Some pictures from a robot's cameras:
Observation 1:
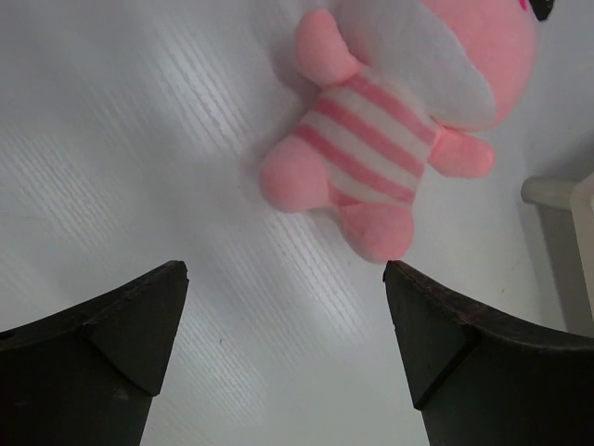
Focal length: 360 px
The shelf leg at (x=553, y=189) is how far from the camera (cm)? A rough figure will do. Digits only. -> 29
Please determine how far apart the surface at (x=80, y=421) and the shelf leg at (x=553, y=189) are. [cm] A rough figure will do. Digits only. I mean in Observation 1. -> 34
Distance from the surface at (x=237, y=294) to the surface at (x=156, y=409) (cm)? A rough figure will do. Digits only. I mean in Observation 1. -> 10
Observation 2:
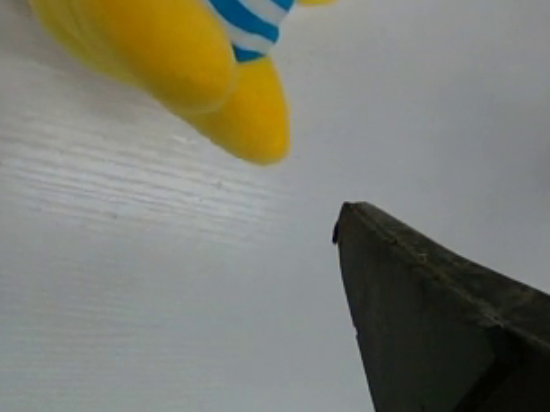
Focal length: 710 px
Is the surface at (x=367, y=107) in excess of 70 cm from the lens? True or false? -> false
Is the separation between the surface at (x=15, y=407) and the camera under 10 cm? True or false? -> false
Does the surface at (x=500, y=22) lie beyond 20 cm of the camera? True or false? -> true
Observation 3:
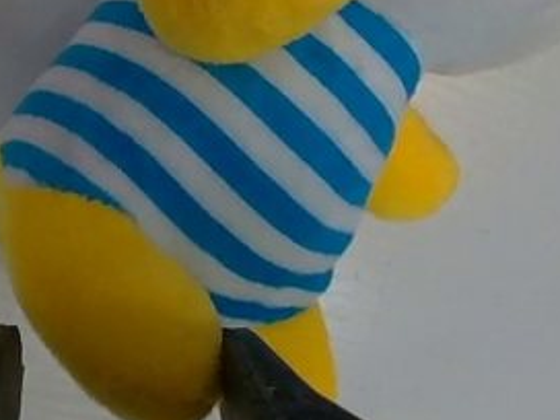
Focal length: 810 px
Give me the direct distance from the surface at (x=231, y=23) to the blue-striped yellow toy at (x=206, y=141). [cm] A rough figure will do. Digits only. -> 2
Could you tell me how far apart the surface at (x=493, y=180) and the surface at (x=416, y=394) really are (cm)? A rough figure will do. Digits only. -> 7
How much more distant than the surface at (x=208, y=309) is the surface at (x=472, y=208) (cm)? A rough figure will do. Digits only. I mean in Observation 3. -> 12
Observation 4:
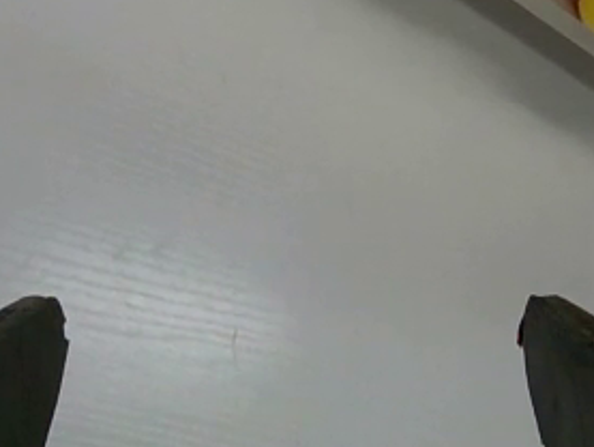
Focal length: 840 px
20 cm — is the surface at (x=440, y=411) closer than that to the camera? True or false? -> false
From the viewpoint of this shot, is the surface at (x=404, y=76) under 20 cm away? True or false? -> false
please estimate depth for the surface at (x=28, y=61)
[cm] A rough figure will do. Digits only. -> 31
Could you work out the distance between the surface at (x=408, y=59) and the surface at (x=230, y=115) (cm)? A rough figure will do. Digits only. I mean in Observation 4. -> 11
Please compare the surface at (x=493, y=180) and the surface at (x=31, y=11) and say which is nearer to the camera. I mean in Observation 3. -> surface at (x=31, y=11)
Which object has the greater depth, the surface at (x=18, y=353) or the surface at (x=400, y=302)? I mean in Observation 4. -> surface at (x=400, y=302)
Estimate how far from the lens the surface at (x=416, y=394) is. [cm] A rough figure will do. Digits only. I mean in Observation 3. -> 28
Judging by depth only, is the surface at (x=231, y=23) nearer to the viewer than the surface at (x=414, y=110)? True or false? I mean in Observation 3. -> true
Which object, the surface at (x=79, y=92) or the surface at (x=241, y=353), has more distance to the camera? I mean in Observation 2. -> surface at (x=241, y=353)
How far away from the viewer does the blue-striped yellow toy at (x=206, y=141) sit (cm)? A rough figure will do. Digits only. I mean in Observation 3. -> 14
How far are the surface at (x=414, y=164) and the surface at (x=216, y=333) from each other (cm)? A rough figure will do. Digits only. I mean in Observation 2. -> 12
